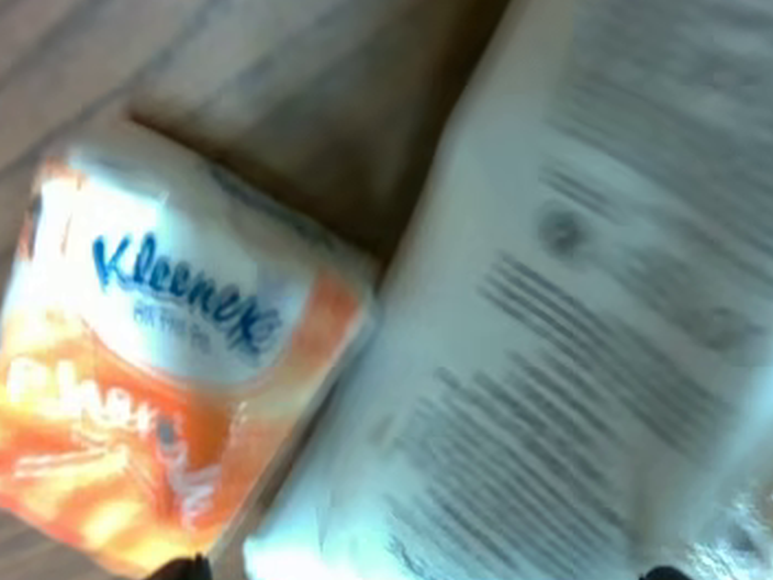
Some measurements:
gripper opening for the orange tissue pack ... 0.05 meters.
